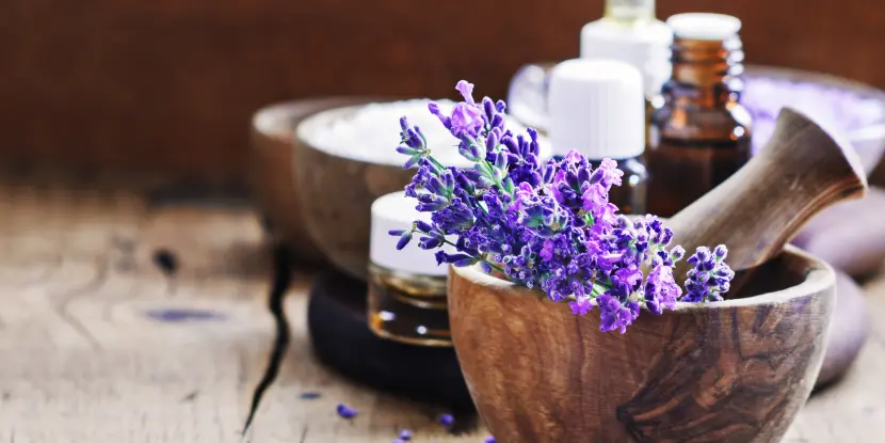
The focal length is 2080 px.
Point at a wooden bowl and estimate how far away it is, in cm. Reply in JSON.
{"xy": [346, 193], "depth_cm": 69.6}
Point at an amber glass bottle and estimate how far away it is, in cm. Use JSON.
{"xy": [697, 114], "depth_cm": 66.5}
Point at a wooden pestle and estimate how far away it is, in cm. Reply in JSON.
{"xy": [772, 195], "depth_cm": 59.5}
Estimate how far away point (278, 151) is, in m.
0.809
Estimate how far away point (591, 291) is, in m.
0.545
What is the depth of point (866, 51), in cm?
95.5
